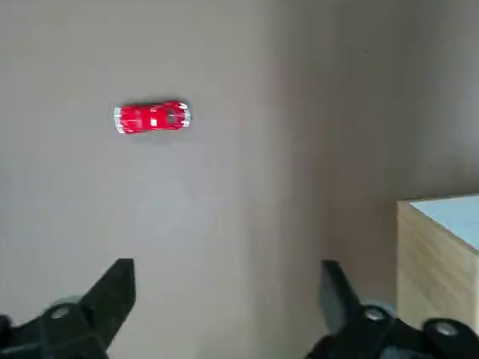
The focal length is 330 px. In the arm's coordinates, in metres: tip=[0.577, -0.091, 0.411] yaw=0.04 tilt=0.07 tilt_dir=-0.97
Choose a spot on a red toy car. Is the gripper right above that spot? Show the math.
Red toy car: pixel (170, 114)
Spot straight below the gripper: (237, 143)
Offset right in the picture ≈ -0.104 m
Offset up in the picture ≈ 0.051 m
Picture right, in the arm's axes = (cos(yaw), sin(yaw)) = (cos(0.04), sin(0.04)) = (0.999, 0.040)
Picture up, in the arm's axes = (-sin(yaw), cos(yaw)) = (-0.040, 0.999)
Move = offset right * picture right + offset up * picture up = -0.104 * (0.999, 0.040) + 0.051 * (-0.040, 0.999) = (-0.106, 0.047) m
Target = tip + move = (0.577, -0.091) + (-0.106, 0.047) = (0.471, -0.044) m
Length of the move = sqrt((-0.106)^2 + 0.047^2) = 0.116 m
Lined up (within 0.02 m)? 0.116 >= 0.02, so no
